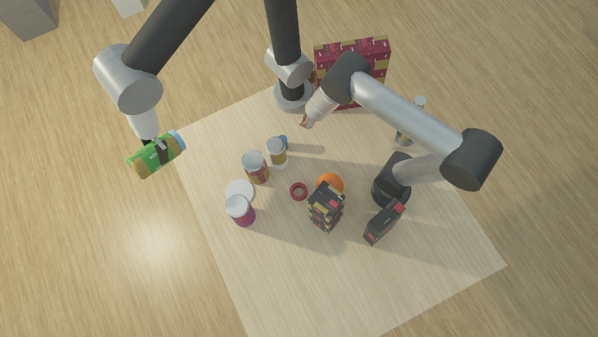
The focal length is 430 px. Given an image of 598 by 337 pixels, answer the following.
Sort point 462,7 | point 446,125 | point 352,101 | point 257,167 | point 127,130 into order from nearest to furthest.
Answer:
point 446,125
point 257,167
point 352,101
point 127,130
point 462,7

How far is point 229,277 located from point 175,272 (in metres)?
1.023

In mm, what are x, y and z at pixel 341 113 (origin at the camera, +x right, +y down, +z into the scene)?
(136, -176, 1361)

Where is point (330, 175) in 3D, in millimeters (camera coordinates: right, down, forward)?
(89, 20, 1214)

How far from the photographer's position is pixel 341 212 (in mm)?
1165

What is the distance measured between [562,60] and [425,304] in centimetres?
196.0

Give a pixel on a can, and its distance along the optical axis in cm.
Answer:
(277, 152), 118.2 cm

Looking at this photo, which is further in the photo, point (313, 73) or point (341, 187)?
point (313, 73)

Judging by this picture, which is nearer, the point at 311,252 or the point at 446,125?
the point at 446,125

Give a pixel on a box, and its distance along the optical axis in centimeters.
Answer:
(326, 206), 104.1 centimeters

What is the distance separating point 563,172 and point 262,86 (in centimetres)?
166.1

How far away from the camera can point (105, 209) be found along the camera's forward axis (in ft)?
7.376

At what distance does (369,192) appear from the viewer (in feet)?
4.137

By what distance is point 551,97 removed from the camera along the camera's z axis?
2322mm

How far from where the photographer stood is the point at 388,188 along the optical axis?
43.82 inches

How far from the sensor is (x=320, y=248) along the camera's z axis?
1.211m

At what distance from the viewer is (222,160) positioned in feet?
4.354

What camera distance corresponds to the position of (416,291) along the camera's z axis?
3.787ft

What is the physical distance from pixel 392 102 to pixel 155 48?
1.601 feet
